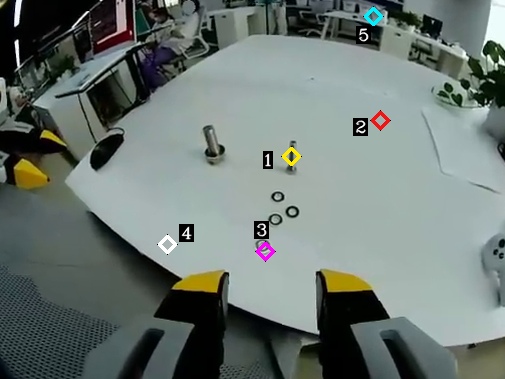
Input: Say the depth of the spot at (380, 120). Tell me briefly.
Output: The spot at (380, 120) sits about 403 mm away.
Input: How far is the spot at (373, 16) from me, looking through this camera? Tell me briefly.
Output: Close to 1890 mm.
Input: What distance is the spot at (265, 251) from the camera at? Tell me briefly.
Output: I'd say 261 mm.
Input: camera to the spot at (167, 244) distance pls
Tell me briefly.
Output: Maybe 280 mm.
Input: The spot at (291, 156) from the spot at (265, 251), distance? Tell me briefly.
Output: roughly 143 mm
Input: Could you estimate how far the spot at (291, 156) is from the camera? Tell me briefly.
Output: Looks like 309 mm.
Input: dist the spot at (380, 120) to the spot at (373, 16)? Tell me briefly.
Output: Just about 3074 mm.
